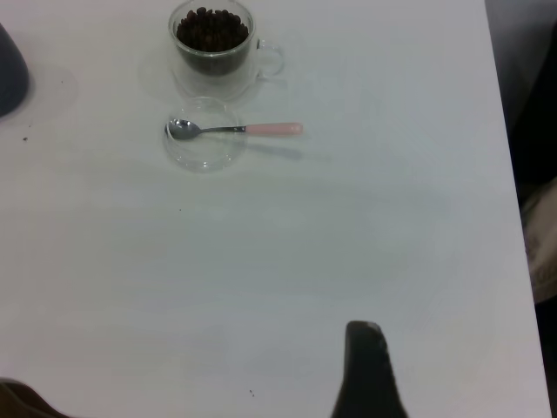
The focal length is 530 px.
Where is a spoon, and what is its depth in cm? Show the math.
Pixel: (183, 130)
Edges: (165, 128), (300, 133)
Span in pixels = √((300 - 165)² + (133 - 128)²) = 135 px
True span ≈ 14.3 cm
Distance = focal length · true span / span in pixels = 530 · 14.3 / 135 = 56.1 cm
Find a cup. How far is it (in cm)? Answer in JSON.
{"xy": [223, 74], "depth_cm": 56.5}
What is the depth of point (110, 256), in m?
0.496
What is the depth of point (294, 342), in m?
0.463
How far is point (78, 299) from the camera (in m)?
0.475
